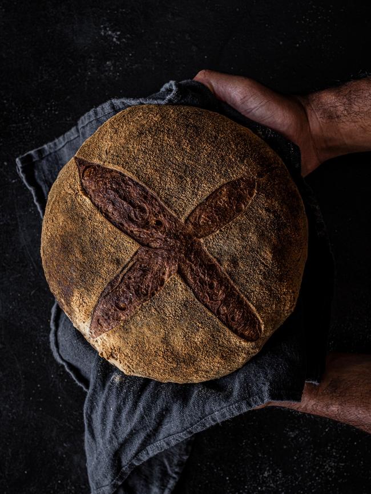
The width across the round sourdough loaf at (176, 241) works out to twenty-four centimetres.
